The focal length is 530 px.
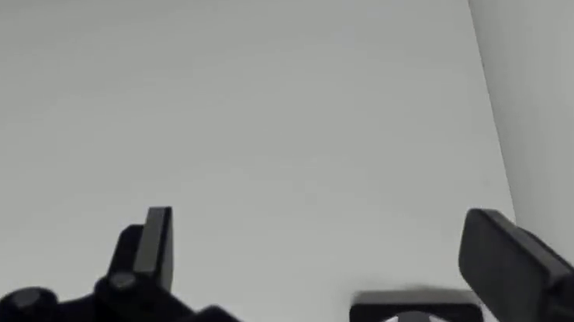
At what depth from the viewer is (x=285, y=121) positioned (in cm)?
50.5

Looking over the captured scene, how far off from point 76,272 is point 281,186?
201 mm

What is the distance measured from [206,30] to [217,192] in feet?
0.66

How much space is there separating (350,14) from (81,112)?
0.30m

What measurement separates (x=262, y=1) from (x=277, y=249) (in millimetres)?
289

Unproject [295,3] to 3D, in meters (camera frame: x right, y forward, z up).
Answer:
(0.007, 0.576, 0.169)

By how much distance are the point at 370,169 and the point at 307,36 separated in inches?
6.53

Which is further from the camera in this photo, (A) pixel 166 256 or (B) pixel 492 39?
(B) pixel 492 39

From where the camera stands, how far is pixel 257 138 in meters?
0.50

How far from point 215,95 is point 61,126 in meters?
0.17

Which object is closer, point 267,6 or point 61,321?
point 61,321

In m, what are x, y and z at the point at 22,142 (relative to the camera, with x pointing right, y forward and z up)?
(-0.285, 0.541, 0.021)

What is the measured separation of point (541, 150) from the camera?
1.514 feet

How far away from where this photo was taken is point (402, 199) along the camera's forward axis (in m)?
0.45

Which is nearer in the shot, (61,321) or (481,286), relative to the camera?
(61,321)

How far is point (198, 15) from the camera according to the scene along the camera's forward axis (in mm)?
592

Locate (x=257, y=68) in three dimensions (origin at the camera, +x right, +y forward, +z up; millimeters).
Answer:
(-31, 541, 94)

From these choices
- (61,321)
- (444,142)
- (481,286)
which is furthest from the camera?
(444,142)

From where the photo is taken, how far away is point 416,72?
0.51 m

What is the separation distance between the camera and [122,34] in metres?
0.60

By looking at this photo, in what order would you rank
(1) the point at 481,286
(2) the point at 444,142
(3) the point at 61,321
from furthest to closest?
1. (2) the point at 444,142
2. (1) the point at 481,286
3. (3) the point at 61,321

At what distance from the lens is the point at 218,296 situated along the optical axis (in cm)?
43.1

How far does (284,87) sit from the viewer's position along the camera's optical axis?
0.53m
